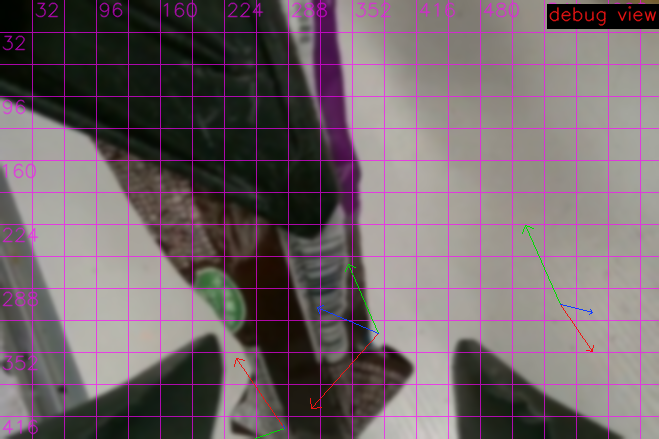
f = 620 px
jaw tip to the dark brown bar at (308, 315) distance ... 0.016 meters
